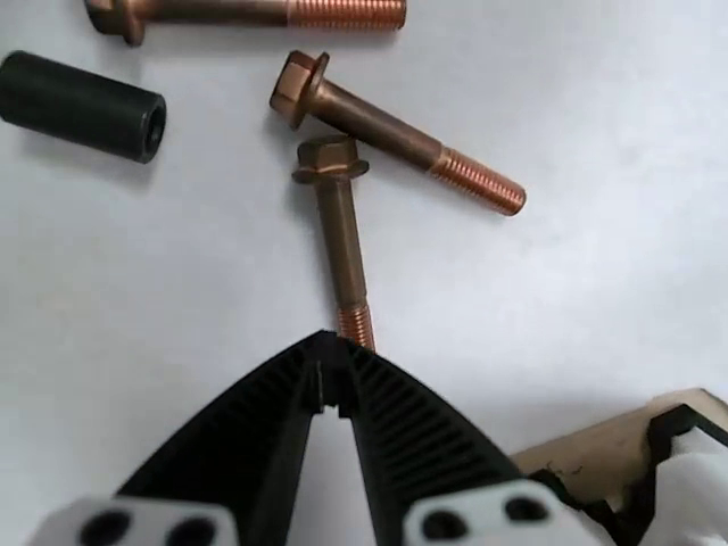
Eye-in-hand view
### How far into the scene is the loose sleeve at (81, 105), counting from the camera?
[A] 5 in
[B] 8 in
A

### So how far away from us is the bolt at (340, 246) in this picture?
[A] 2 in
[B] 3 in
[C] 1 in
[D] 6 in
D

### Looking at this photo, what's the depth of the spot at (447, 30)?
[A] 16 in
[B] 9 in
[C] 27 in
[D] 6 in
D

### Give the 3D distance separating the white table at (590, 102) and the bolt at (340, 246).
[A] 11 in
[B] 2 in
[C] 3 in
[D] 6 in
C

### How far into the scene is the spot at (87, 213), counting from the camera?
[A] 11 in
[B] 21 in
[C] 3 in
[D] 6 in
D

